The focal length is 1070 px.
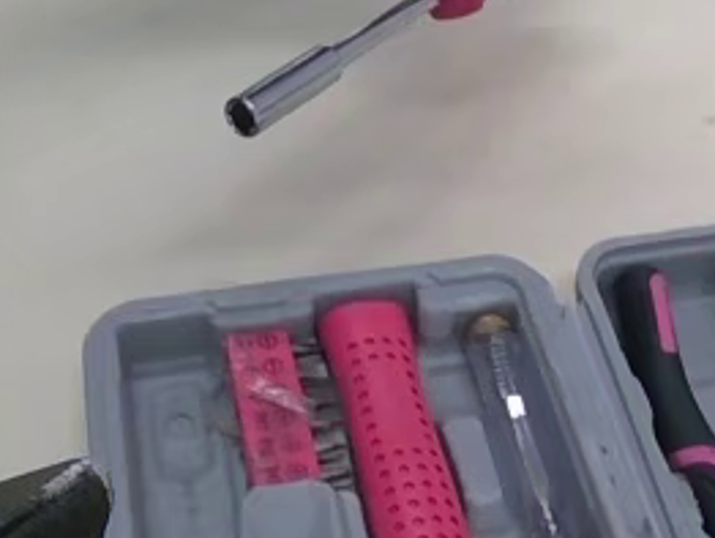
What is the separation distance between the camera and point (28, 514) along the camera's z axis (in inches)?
3.22

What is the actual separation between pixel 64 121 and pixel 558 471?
20.1 cm

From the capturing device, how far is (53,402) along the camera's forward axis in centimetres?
28.2

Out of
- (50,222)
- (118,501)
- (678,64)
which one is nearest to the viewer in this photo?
(118,501)

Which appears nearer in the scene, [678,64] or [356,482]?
[356,482]

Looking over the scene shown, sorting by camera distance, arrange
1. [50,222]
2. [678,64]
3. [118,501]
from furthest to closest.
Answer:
[678,64]
[50,222]
[118,501]

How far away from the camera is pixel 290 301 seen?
0.278 meters

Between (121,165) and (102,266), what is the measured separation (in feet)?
0.135

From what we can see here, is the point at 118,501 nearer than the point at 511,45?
Yes

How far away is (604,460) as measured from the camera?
243 mm

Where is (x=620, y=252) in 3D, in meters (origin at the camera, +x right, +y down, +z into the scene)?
(0.070, -0.004, 0.288)

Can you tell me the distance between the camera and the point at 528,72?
36.5 centimetres

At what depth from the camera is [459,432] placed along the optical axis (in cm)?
26.0

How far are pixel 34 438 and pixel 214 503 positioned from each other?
55 millimetres

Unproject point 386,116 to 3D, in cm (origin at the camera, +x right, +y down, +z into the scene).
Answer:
(0.9, -4.7, 35.2)

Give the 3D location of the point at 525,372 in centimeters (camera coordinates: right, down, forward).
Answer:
(4.2, 2.6, 26.5)

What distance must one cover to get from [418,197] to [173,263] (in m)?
0.076

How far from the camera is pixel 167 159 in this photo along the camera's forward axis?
34.2 cm

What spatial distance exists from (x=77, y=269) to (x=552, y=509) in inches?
6.08

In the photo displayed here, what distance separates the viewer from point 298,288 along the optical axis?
27.9 centimetres

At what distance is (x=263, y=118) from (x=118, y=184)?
0.082 meters

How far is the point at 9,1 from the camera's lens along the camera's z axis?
396 mm

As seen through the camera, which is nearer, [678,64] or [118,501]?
[118,501]
